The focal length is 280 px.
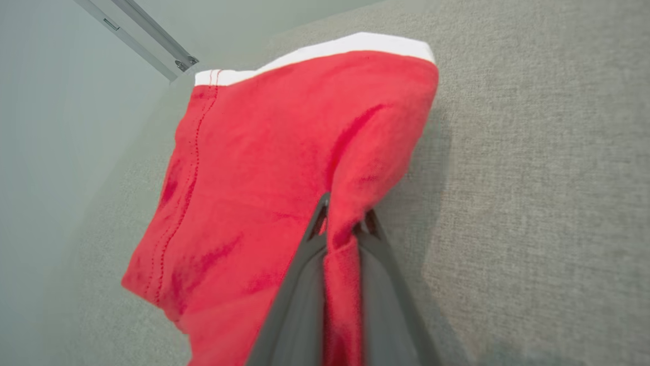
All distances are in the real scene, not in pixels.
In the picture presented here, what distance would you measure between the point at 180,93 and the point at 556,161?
0.480m

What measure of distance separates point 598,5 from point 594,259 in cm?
16.2

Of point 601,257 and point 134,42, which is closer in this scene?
point 601,257

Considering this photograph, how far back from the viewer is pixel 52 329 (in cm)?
30.4

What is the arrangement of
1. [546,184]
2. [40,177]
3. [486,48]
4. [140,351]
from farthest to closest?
[40,177]
[140,351]
[486,48]
[546,184]

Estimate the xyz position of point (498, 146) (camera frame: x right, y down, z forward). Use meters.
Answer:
(0.090, -0.019, 0.139)

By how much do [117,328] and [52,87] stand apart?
70.5 cm

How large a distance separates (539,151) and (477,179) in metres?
0.031

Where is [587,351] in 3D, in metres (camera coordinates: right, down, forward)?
(0.092, 0.059, 0.090)

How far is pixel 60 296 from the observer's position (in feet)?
1.050

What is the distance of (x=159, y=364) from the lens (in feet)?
0.625

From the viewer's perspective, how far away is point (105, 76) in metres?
0.719

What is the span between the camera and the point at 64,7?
63.3 centimetres

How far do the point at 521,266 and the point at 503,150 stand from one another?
0.190 ft

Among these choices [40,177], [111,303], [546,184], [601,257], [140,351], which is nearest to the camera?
[601,257]

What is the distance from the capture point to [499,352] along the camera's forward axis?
10.3 cm

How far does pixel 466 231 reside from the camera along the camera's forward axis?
0.419 feet

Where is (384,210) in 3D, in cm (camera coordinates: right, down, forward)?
(3.3, 1.5, 15.3)

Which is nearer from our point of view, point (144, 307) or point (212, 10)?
point (144, 307)

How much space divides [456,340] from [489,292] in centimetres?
2.4

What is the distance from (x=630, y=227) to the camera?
98 mm

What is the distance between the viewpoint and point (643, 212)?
9.8 centimetres

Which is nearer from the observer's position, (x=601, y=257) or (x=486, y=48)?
(x=601, y=257)
